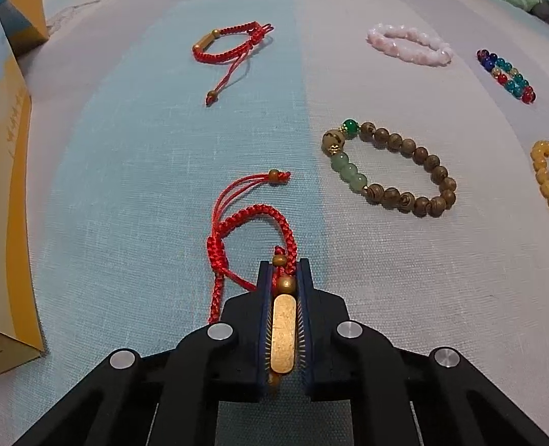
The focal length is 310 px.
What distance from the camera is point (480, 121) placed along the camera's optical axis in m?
0.172

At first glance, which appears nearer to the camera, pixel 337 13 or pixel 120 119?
pixel 120 119

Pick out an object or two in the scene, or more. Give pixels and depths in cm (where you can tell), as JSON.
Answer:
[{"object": "wooden bead bracelet", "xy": [392, 173]}, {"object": "gold tube", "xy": [282, 335], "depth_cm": 9.8}, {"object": "red cord bracelet", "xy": [253, 229]}, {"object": "pale striped bedsheet", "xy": [161, 148], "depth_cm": 15.7}]

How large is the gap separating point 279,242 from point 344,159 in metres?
0.053

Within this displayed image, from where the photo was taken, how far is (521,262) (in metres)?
0.119

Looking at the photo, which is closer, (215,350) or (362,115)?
(215,350)

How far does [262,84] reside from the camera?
18.3 cm

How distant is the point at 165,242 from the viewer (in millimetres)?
130

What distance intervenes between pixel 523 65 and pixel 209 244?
0.372 metres

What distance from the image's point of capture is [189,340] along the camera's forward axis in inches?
2.96

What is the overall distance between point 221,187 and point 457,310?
0.387 ft

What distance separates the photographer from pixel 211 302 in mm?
116

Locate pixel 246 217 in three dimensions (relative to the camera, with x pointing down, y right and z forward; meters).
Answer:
(-0.002, -0.012, 0.135)

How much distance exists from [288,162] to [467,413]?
0.129 meters

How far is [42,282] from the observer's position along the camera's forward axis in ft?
0.389

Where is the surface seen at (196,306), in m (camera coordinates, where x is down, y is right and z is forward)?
(0.032, -0.030, 0.115)

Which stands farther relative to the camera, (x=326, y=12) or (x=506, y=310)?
(x=326, y=12)

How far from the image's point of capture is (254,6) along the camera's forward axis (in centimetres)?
27.9
